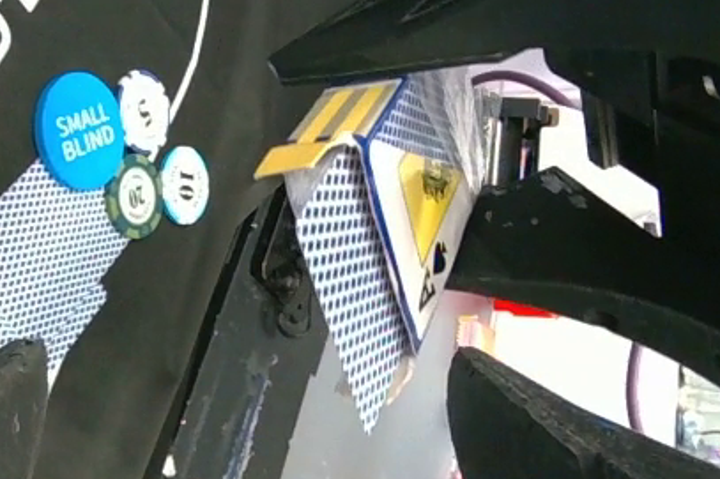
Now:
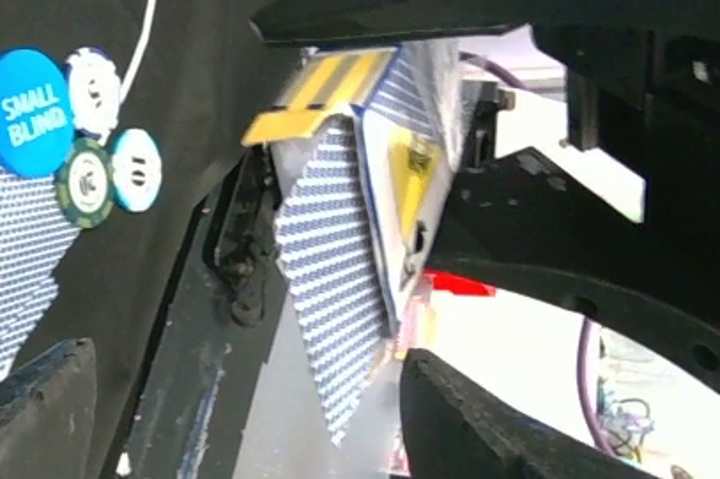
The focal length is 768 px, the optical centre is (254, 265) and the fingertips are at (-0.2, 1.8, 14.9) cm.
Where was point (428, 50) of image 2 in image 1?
[437, 79]
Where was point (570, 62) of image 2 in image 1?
[582, 83]
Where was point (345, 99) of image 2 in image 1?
[349, 131]
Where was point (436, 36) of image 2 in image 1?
[439, 66]
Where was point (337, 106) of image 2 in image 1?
[341, 138]
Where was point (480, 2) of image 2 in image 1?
[478, 32]
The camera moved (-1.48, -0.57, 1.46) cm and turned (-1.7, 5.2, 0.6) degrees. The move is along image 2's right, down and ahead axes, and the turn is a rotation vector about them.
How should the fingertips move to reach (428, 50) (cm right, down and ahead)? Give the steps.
Same point in image 1: (437, 79)
Lens distortion: small
Without the rotation = (437, 79) rotated by (1.7, -5.2, -0.6) degrees = (364, 57)
Disparity in x = 364 − 428 = -64 px
Pixels from centre = 364 − 254 = 110 px
Depth = (focal length × move right − pixels from centre × move ahead) ÷ disparity = (768 × (-1.48) − 110 × 1.46) ÷ (-64) = (-1136.64 − 160.6) ÷ (-64) = -1297.24 ÷ (-64) = 20.3 cm
Right of the camera = (x − centre x) × depth ÷ focal length = (428 − 254) × 20.3 ÷ 768 = 4.6 cm
Down from the camera = (y − centre y) × depth ÷ focal length = (50 − 265) × 20.3 ÷ 768 = -5.7 cm
Offset = (right, down, depth) − fingertips = (4.6, -5.7, 20.3) − (-0.2, 1.8, 14.9) = (4.8, -7.5, 5.4) cm
Between the fingers? no
